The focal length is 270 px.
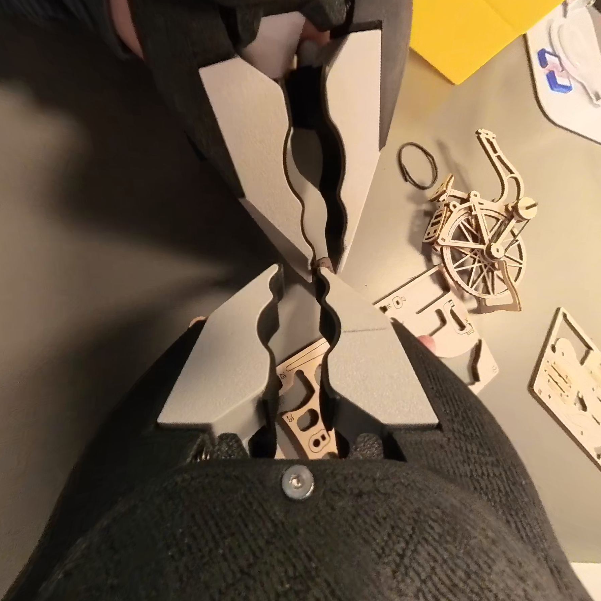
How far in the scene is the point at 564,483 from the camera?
0.215 m

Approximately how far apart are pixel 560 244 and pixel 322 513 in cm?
34.2

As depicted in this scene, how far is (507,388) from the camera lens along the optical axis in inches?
8.17

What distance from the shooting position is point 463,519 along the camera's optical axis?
47mm

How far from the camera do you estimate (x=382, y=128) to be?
0.368 feet

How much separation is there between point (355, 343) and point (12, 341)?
0.134 meters

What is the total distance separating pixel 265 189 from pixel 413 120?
0.179m

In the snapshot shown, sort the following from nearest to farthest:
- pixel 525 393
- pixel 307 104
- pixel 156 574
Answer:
pixel 156 574
pixel 307 104
pixel 525 393

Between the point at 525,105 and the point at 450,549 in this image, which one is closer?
the point at 450,549

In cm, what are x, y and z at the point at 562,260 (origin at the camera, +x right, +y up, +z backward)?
(25.3, 4.0, -26.1)

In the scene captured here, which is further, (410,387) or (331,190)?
(331,190)

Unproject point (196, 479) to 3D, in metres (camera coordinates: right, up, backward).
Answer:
(-0.019, -0.033, -0.051)

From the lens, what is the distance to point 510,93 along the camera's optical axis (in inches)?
10.66

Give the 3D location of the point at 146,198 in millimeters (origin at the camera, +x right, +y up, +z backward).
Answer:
(-77, 51, -134)

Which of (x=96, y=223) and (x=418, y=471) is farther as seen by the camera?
(x=96, y=223)

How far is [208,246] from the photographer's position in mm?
141

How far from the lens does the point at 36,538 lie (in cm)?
10.4

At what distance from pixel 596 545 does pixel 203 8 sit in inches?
15.80

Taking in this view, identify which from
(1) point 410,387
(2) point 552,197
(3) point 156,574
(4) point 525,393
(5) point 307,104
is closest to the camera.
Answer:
(3) point 156,574

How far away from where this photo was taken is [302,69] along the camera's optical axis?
0.346ft

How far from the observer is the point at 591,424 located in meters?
0.234

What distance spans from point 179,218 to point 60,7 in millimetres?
110

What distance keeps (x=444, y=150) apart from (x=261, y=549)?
10.74 inches
